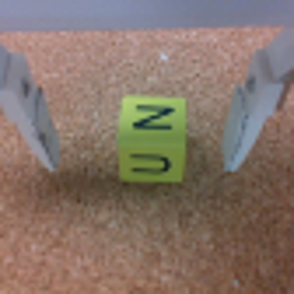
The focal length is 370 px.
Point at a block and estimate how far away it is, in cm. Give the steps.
Location: (152, 138)
Endpoints: (150, 96), (150, 180)
Size in the image = 180 - 96 = 84 px
Physical size ≈ 4.5 cm
Distance = focal length * physical size / size in the image = 370 * 4.5 / 84 = 19.8 cm
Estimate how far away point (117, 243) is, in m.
0.188
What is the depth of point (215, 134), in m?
0.233
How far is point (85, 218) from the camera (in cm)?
19.7
